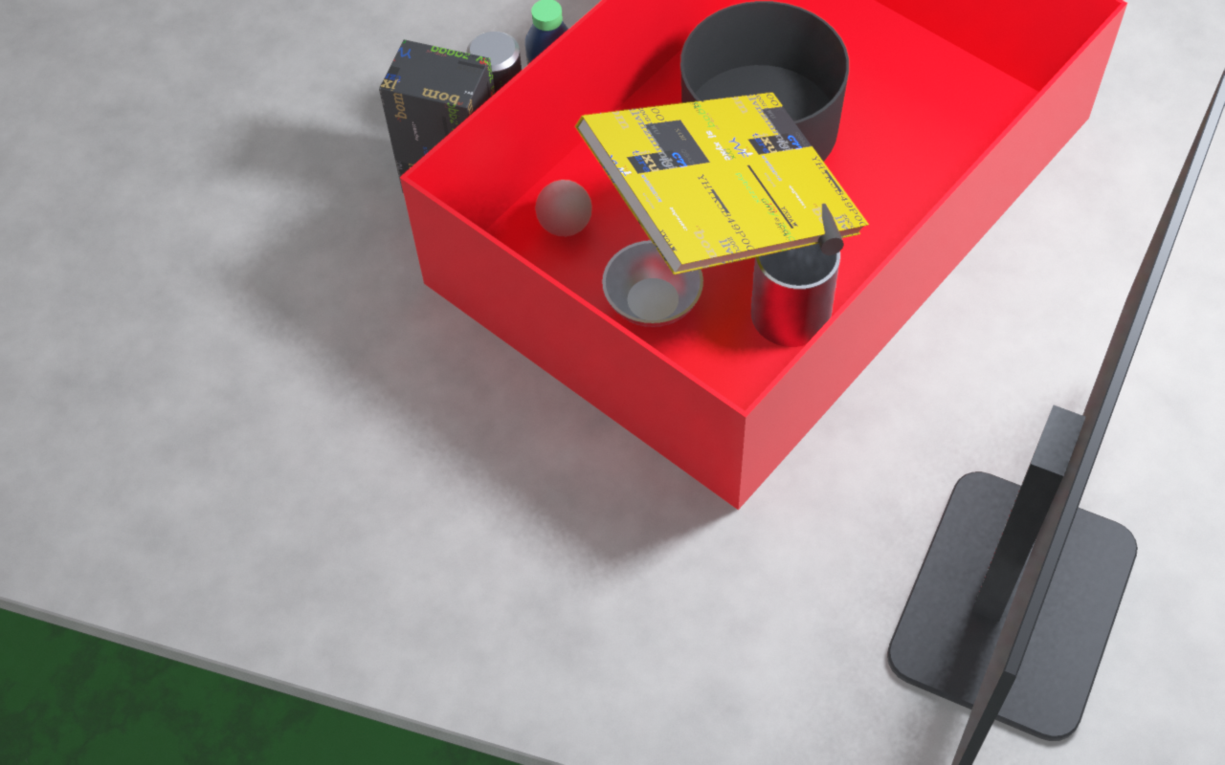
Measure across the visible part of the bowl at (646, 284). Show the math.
Actual size ~ 9.3 cm
Edge pixels: (608, 263), (690, 309)
Apparent size = sqrt((690 - 608)**2 + (309 - 263)**2) = 94 px
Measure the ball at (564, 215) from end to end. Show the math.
Actual size ~ 5.5 cm
Edge pixels: (564, 180), (564, 235)
Apparent size = 235 - 180 = 55 px
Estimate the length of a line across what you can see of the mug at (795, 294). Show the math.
Actual size ~ 7.7 cm
Edge pixels: (752, 291), (834, 297)
Apparent size = sqrt((834 - 752)**2 + (297 - 291)**2) = 82 px
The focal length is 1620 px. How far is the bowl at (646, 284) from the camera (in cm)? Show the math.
Depth = focal length * actual size / apparent size = 1620 * 9.3 / 94 = 160.3 cm
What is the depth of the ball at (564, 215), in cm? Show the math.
Depth = focal length * actual size / apparent size = 1620 * 5.5 / 55 = 162.0 cm
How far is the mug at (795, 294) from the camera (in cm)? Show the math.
Depth = focal length * actual size / apparent size = 1620 * 7.7 / 82 = 152.1 cm
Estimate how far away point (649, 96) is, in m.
1.743
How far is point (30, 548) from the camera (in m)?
1.486
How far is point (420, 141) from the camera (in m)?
1.600
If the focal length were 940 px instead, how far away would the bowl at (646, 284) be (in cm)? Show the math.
Depth = focal length * actual size / apparent size = 940 * 9.3 / 94 = 93.0 cm
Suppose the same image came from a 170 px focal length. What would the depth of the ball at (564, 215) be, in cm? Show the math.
Depth = focal length * actual size / apparent size = 170 * 5.5 / 55 = 17.0 cm
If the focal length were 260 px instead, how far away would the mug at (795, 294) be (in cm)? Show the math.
Depth = focal length * actual size / apparent size = 260 * 7.7 / 82 = 24.4 cm
